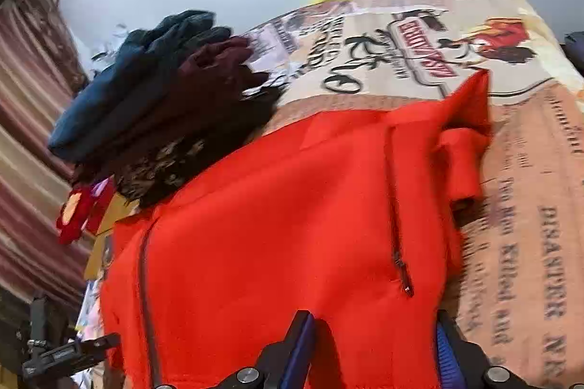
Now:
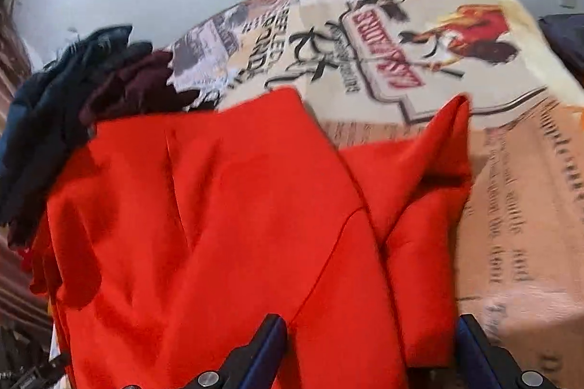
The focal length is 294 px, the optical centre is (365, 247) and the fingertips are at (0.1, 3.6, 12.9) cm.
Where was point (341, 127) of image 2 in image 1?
[393, 100]
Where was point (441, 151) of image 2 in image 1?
[466, 106]
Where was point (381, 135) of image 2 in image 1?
[421, 100]
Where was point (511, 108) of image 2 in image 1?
[525, 92]
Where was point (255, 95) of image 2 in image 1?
[319, 80]
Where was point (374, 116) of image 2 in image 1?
[419, 94]
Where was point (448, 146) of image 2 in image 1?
[472, 103]
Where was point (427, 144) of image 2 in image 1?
[455, 102]
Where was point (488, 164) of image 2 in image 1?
[505, 126]
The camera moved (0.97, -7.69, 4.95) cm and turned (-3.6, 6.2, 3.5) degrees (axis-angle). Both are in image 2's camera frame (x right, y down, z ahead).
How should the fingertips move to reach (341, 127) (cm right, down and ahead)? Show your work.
Same point in image 1: (393, 100)
Lens distortion: too large to triangulate
Depth by eye: about 22.5 cm
Right of the camera: about -1.9 cm
Down from the camera: about -9.9 cm
From the fingertips = (right, down, depth) - fingertips = (-1.9, -9.9, 22.5) - (0.1, 3.6, 12.9) = (-2.0, -13.5, 9.6) cm
Is that point where the fingertips would close? no
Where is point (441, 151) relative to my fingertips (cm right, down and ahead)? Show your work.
Same point in image 1: (466, 106)
Lens distortion: too large to triangulate
Depth by eye: about 15.2 cm
Right of the camera: about 4.2 cm
Down from the camera: about -5.3 cm
From the fingertips = (right, down, depth) - fingertips = (4.2, -5.3, 15.2) - (0.1, 3.6, 12.9) = (4.1, -8.9, 2.3) cm
Is that point where the fingertips would close? no
